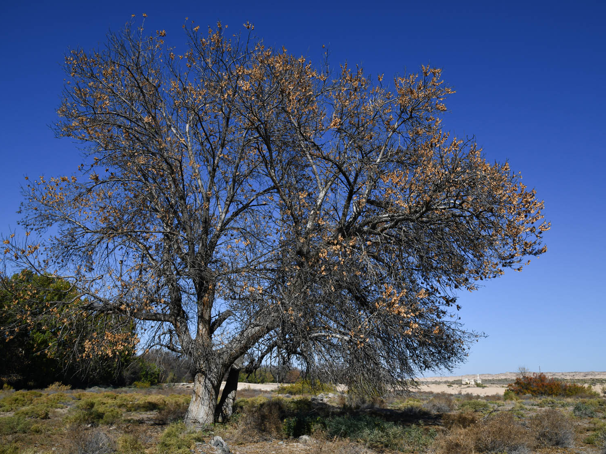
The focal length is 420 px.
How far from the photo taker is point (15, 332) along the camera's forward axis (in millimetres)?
10834

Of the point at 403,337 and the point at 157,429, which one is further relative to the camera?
the point at 157,429

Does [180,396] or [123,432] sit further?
[180,396]

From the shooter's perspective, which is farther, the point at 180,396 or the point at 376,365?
the point at 180,396

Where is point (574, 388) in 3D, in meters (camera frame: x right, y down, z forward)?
(20.36, 12.12, 30.55)

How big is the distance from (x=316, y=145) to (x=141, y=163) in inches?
198

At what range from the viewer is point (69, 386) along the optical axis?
3035 cm

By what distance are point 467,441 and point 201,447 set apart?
6.20 metres

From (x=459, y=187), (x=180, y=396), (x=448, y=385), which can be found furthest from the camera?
(x=448, y=385)

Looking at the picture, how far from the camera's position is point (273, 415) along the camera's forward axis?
508 inches

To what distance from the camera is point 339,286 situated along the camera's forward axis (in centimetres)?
1038

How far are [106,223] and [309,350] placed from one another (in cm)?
685

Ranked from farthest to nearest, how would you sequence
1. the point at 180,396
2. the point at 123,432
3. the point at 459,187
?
the point at 180,396
the point at 123,432
the point at 459,187

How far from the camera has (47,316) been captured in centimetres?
1048

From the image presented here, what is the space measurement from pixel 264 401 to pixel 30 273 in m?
12.2

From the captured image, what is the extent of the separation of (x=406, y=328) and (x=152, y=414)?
12821 mm

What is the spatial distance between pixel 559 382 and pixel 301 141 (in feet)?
114

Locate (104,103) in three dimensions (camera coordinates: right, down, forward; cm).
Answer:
(-590, -366, 1249)

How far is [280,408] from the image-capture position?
16.2 m

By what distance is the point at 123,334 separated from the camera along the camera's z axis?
10.1m

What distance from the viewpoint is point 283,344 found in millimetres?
10188

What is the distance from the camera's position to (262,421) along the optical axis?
12.5 m

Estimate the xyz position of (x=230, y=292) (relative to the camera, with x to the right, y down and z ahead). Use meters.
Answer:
(-1.79, 1.63, 10.36)
